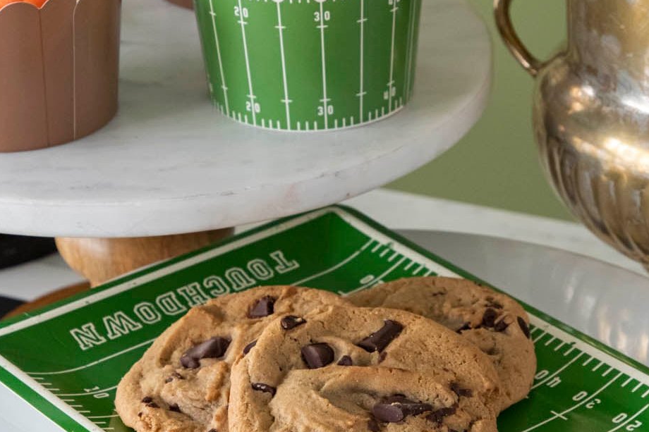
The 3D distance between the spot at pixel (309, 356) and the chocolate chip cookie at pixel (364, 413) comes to 3.2cm.
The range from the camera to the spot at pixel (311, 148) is 71.9cm.
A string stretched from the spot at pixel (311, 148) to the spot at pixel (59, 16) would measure 10.8cm.
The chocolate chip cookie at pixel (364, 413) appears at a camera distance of 62.1cm.
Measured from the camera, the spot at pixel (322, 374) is 63.0cm away.
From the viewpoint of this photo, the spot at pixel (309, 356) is 63.8cm away.
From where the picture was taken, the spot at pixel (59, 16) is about 68.9cm away.
